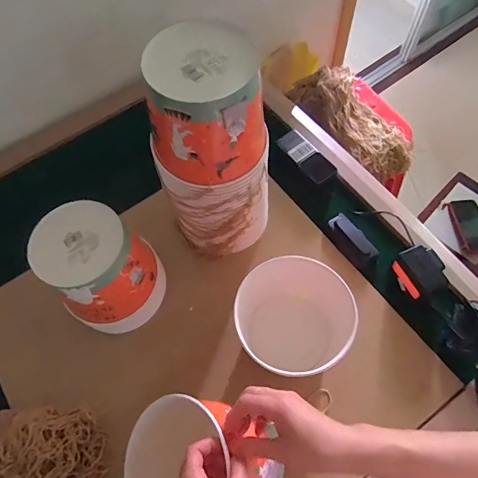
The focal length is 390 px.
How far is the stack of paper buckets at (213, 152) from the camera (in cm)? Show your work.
Endpoints: (193, 19), (222, 255)
Real size ≈ 34.4 cm
Size in the image = sqrt((222 - 193)^2 + (255 - 19)^2) = 238 px
Distance = focal length * real size / size in the image = 390 * 34.4 / 238 = 56.4 cm
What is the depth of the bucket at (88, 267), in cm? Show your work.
Endpoints: (46, 214), (149, 319)
Real size ≈ 22.6 cm
Size in the image = sqrt((149 - 46)^2 + (319 - 214)^2) = 147 px
Distance = focal length * real size / size in the image = 390 * 22.6 / 147 = 60.0 cm
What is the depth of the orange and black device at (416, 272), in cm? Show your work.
Endpoints: (409, 247), (431, 293)
Real size ≈ 8.3 cm
Size in the image = sqrt((431 - 409)^2 + (293 - 247)^2) = 51 px
Distance = focal length * real size / size in the image = 390 * 8.3 / 51 = 63.5 cm
